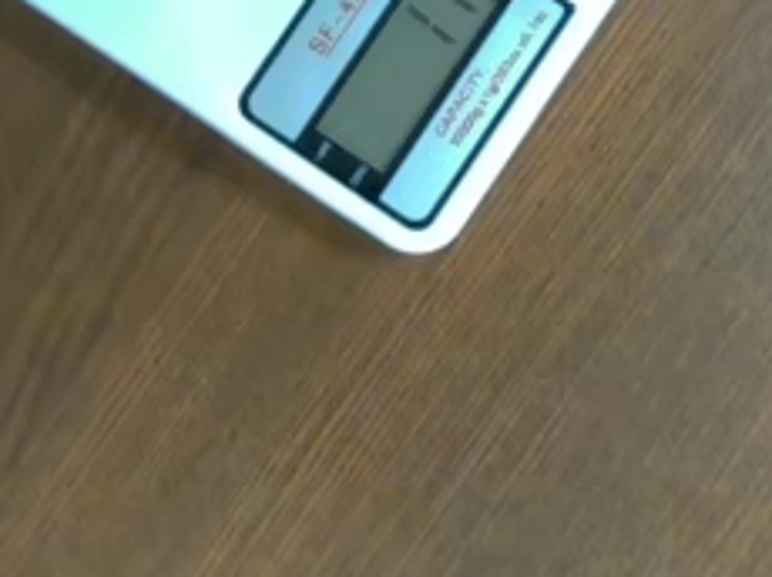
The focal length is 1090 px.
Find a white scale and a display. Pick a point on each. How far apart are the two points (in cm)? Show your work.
White scale: at (360, 15), depth ≈ 26.8 cm
Display: at (427, 35), depth ≈ 26.9 cm
Difference across the image ≈ 1.7 cm
Depth difference = 26.9 - 26.8 = 0.1 cm
Distance = sqrt(difference across the image^2 + depth difference^2) = sqrt(1.7^2 + 0.1^2) = 1.7 cm
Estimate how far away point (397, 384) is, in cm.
28.1
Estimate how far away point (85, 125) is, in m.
0.292
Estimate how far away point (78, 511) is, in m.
0.285
